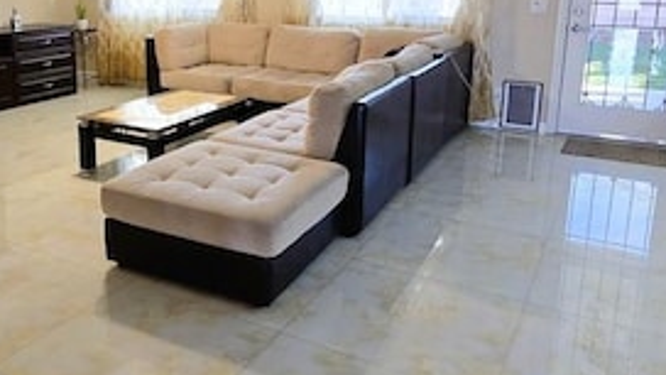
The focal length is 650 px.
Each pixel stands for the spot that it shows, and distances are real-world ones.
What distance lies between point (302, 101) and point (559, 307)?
7.58 ft

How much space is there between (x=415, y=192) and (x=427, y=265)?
1053 mm

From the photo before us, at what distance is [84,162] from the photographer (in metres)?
4.31

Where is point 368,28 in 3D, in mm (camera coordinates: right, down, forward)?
(292, -1510, 6125)

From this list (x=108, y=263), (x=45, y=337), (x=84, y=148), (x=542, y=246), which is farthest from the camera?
(x=84, y=148)

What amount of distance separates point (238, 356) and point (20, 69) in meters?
4.93

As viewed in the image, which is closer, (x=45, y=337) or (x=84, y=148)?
(x=45, y=337)

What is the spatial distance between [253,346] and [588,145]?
12.5 ft

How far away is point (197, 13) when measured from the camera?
6836 mm

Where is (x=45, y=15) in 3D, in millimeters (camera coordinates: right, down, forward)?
(-3452, -2046, 7101)

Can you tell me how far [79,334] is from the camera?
8.25 feet

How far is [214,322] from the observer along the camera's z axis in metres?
2.70

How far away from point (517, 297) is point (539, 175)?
1.85m

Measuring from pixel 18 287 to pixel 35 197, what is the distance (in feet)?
3.98

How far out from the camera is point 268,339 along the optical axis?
262 centimetres

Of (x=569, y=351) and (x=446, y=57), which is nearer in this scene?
(x=569, y=351)

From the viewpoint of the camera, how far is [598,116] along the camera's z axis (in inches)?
224

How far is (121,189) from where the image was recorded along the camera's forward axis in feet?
9.50

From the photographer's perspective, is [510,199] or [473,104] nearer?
[510,199]

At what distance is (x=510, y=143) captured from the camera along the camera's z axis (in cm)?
553

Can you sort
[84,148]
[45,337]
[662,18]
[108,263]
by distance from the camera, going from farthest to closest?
[662,18] → [84,148] → [108,263] → [45,337]

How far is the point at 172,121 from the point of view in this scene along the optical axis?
13.8 ft

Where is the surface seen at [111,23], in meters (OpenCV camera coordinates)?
(-2.65, -1.95, 7.21)
